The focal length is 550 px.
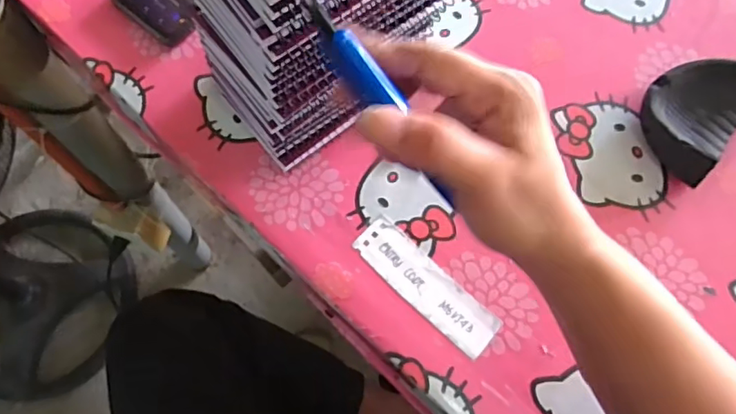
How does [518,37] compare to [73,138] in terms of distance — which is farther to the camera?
[73,138]

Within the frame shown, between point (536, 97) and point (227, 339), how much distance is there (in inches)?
18.38

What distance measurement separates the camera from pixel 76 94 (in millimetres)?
553

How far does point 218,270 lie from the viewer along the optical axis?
3.957 feet

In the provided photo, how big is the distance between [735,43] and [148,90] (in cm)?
45.2

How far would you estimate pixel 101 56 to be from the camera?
411 mm

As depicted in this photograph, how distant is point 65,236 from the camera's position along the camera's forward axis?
1199 mm

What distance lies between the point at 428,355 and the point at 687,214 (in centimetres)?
20.4

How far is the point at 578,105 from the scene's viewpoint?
0.415 metres

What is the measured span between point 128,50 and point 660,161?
407mm

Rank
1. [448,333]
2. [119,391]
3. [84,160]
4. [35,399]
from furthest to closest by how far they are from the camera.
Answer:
[35,399] > [84,160] > [119,391] > [448,333]

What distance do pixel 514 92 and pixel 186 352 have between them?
47.0cm

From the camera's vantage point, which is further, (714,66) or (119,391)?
(119,391)

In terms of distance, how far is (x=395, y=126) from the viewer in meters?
0.206

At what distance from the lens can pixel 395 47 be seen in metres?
0.224

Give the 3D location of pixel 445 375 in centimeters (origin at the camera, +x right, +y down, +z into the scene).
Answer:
(4.8, 10.6, 35.2)

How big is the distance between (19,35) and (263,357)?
0.397m

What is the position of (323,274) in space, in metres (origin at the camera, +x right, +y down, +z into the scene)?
(-0.030, 0.045, 0.369)

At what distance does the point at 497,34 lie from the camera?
0.434 m

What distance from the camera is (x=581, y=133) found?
0.411 meters

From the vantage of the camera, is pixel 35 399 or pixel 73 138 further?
pixel 35 399

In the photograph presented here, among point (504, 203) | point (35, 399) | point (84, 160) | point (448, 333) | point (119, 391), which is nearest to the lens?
point (504, 203)

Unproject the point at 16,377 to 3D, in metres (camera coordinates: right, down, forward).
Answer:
(-0.729, 0.353, 1.098)
